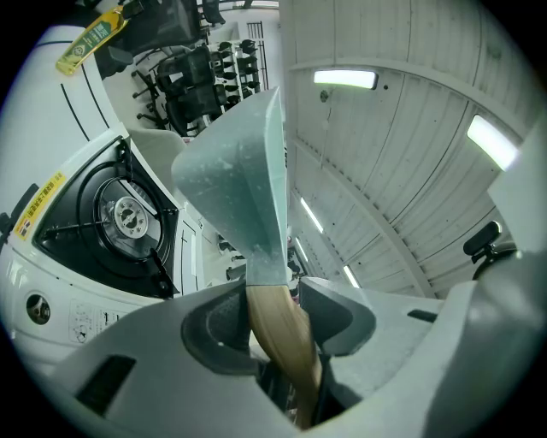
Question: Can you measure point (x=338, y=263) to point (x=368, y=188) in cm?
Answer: Approximately 216 cm.

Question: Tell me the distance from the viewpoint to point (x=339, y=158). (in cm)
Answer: About 217 cm from the camera.

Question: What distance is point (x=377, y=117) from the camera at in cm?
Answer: Close to 114 cm.

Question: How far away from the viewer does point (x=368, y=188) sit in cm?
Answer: Depth: 177 cm.

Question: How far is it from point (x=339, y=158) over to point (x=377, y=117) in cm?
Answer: My estimate is 104 cm.

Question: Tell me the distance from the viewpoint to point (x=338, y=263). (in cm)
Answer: It's roughly 310 cm from the lens.

